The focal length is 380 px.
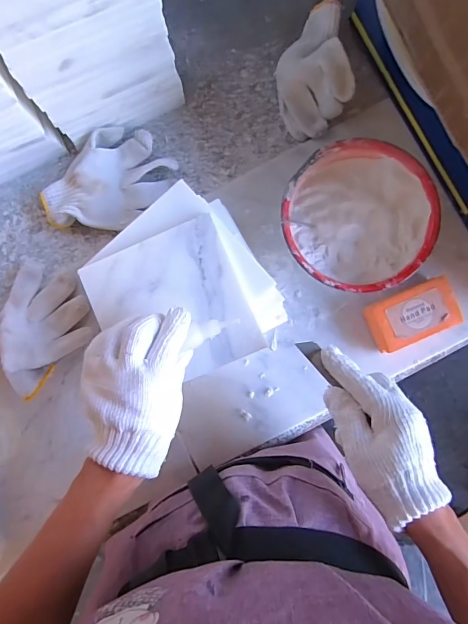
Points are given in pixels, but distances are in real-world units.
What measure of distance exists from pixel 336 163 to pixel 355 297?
157 mm

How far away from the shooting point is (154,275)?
1.301 ft

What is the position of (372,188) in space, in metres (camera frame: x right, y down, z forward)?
(0.158, -0.140, 0.452)

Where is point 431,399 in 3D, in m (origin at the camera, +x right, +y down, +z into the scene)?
(0.615, 0.275, 1.204)

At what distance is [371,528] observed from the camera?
0.351 meters

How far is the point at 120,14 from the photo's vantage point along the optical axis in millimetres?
352

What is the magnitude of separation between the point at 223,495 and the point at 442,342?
0.321 m

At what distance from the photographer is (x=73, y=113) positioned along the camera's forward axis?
440 millimetres

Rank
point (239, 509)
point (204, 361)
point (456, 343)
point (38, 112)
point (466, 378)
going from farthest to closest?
point (466, 378) > point (456, 343) > point (38, 112) > point (204, 361) > point (239, 509)

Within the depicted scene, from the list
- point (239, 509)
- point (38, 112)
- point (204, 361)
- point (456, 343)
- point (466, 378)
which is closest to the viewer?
point (239, 509)

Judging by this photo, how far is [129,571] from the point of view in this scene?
31.3 cm

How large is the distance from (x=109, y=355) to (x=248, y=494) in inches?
6.75

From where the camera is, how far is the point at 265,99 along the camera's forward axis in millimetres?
505

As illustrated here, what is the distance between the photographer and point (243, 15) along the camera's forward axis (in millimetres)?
520

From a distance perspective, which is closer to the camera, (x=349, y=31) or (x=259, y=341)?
(x=259, y=341)

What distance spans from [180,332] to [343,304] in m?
0.231

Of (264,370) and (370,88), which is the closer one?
(264,370)

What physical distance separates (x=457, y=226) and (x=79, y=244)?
0.469m

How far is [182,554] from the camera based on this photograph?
0.966 ft

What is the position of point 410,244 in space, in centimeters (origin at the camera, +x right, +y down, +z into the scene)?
(19.6, -7.4, 44.0)

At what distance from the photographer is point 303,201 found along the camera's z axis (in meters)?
0.447

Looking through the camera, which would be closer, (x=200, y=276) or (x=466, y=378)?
(x=200, y=276)

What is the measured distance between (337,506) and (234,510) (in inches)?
3.81
